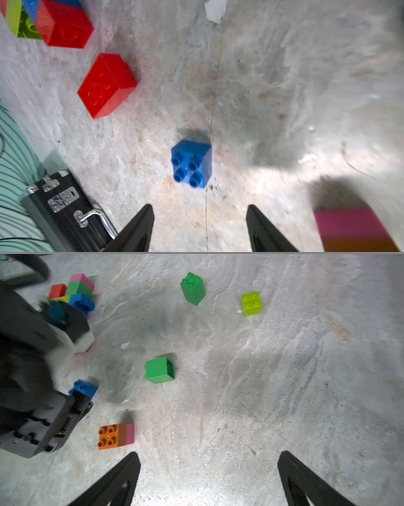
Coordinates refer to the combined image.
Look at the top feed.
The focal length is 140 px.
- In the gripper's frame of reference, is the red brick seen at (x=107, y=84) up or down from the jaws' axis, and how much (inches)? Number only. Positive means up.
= +2.5
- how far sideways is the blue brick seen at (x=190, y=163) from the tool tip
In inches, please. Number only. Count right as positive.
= -0.3
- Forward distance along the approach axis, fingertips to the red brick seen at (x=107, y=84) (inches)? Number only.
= 2.7
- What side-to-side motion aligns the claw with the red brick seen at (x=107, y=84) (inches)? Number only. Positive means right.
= -3.3
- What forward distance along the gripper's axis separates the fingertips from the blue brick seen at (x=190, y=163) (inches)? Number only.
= 1.2
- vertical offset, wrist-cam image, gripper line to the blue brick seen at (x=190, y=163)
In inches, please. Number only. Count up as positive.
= +0.5
